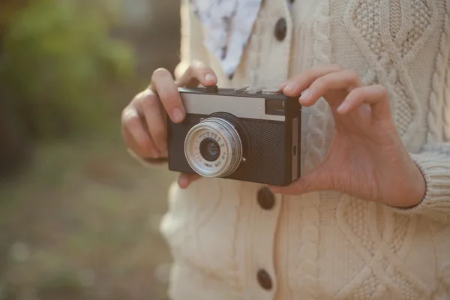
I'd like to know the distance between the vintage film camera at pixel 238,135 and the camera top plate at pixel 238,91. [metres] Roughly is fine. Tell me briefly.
I get 0.04 m.
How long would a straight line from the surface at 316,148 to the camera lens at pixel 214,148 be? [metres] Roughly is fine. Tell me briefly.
Estimated: 0.09 m.
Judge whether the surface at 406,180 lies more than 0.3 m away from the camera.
yep
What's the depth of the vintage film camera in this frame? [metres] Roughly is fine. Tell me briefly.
The depth is 0.66 m.
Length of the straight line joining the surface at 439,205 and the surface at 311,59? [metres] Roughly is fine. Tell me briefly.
Best guess: 0.16 m.
